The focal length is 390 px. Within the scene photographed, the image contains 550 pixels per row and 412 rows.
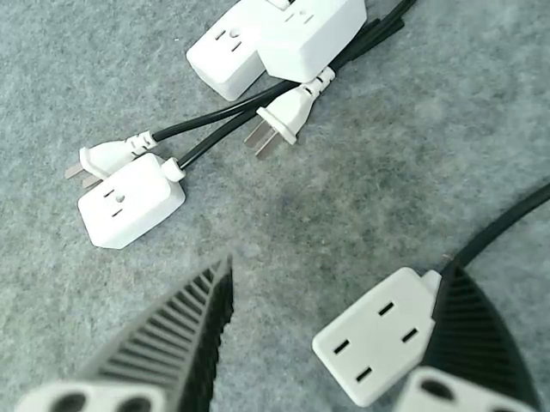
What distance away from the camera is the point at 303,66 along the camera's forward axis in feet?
0.56

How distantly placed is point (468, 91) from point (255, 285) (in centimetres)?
12.7

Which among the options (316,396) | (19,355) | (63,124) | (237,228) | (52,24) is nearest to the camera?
(316,396)

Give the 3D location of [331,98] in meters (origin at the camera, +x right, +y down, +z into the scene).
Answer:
(0.028, -0.052, 0.186)

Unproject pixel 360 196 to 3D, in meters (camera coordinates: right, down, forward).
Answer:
(0.039, -0.005, 0.173)

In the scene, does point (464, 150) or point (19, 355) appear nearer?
point (464, 150)

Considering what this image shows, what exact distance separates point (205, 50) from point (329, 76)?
6.2 centimetres

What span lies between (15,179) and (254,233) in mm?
163

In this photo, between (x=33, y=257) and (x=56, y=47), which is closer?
(x=33, y=257)

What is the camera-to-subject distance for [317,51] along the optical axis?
169 mm

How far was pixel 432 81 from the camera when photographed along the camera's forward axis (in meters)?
0.17

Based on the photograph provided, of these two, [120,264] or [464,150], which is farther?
[120,264]

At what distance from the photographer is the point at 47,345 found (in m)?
0.21

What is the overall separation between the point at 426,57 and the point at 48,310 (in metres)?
0.23

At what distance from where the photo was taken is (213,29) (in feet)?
0.63

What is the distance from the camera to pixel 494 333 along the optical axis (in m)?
0.09

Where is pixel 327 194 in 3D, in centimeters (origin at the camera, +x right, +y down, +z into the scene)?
(2.5, -0.6, 17.7)

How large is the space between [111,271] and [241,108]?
108 millimetres

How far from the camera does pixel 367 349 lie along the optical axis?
0.14m

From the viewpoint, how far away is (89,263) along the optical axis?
0.686ft

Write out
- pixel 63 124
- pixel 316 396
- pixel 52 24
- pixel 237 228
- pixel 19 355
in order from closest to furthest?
pixel 316 396
pixel 237 228
pixel 19 355
pixel 63 124
pixel 52 24

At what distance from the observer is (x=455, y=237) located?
0.518ft

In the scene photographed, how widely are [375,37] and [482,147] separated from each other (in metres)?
0.07
